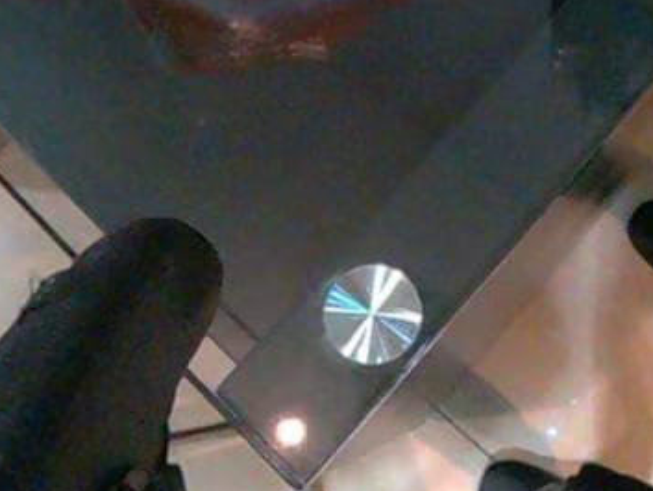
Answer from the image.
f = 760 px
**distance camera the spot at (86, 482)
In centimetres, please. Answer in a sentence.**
In this image, the depth of the spot at (86, 482) is roughly 6.8 cm.

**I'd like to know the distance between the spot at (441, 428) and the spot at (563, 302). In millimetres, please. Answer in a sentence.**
The real-world distance between the spot at (441, 428) and the spot at (563, 302) is approximately 173 mm.

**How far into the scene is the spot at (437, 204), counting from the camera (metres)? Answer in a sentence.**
In camera coordinates, the spot at (437, 204) has a depth of 0.236 m.

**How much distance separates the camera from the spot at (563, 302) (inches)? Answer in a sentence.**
Seen from the camera, the spot at (563, 302) lies at a depth of 29.3 in.

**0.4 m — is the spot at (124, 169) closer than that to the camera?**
Yep.

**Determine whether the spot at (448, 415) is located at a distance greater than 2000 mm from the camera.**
Nope.

